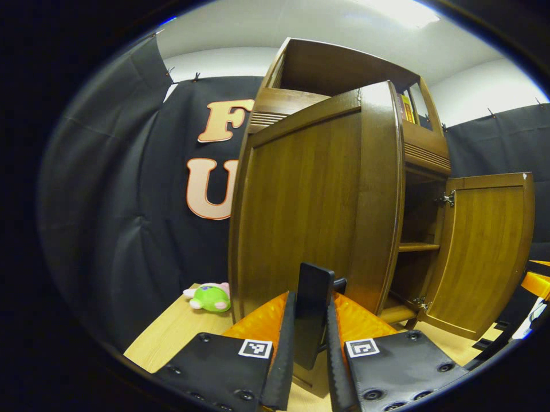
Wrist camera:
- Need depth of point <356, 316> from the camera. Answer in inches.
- About 3.2 inches from the camera.
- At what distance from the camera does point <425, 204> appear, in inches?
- 16.3 inches from the camera.
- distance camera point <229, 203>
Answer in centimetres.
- Approximately 82.2 centimetres.
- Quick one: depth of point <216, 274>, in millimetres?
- I'd estimate 867 millimetres.
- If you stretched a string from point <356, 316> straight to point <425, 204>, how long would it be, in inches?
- Best guess: 20.7 inches.
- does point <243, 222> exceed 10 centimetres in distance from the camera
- Yes
